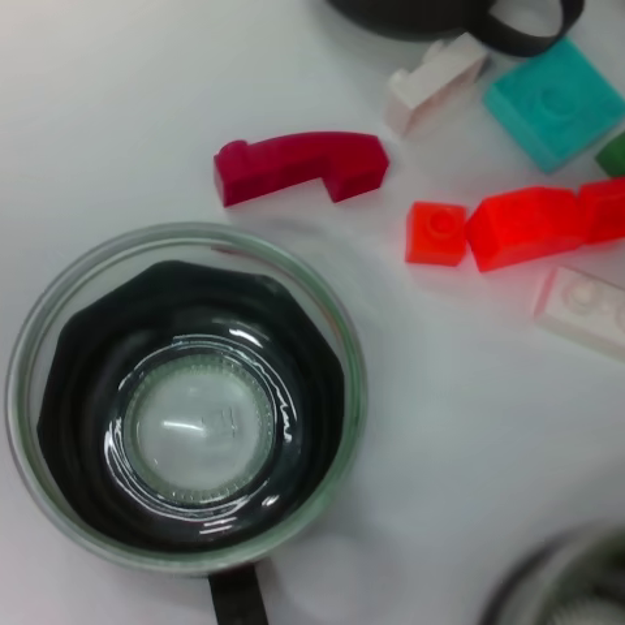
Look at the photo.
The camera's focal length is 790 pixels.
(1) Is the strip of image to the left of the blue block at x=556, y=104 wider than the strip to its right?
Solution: yes
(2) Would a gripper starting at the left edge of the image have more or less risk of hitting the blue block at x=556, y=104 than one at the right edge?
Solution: less
